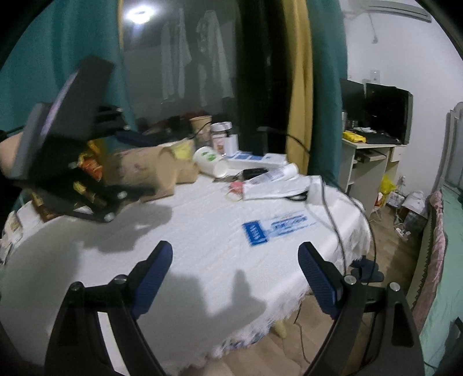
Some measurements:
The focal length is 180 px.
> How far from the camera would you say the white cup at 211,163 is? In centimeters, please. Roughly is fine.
44 centimeters
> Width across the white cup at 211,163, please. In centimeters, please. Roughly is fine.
6 centimeters
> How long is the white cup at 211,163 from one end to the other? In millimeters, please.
104 millimeters
